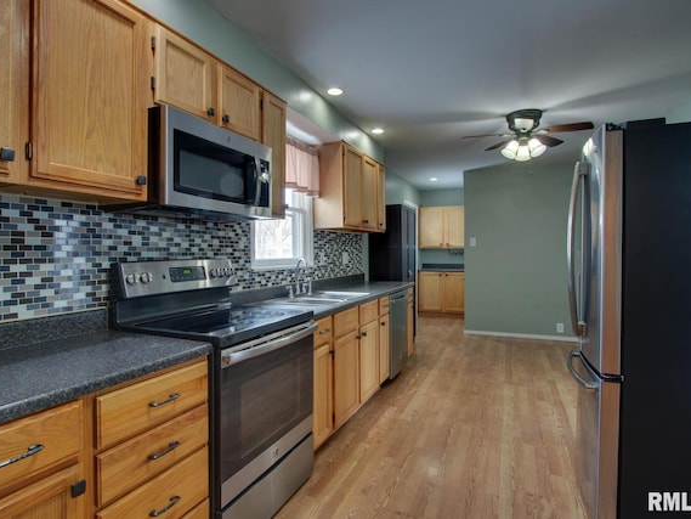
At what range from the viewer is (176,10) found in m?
1.82

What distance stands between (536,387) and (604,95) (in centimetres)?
253

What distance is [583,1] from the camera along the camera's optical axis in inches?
78.3

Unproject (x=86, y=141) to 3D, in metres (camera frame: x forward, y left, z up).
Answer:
(1.33, 0.88, 0.40)

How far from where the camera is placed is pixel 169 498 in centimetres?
128

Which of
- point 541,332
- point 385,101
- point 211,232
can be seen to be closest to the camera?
point 211,232

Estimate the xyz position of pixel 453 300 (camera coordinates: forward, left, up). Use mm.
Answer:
(7317, -2000, -767)

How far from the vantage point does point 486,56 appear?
8.30 ft

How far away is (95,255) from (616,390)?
219cm

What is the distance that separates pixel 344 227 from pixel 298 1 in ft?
6.11

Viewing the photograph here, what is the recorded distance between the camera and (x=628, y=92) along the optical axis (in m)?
3.12

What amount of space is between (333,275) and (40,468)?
9.98 feet

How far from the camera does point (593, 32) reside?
225cm

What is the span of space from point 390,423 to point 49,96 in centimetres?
264

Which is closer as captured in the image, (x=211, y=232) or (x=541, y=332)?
(x=211, y=232)

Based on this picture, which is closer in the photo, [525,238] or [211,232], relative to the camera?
[211,232]

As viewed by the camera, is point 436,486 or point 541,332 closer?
point 436,486

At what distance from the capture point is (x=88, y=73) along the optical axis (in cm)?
133

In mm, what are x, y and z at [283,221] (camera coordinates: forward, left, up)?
(3187, 506, 306)

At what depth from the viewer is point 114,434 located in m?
1.10

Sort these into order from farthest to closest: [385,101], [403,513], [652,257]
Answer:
[385,101] > [403,513] > [652,257]

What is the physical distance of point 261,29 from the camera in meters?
2.23

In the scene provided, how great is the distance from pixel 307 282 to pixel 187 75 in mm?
1908
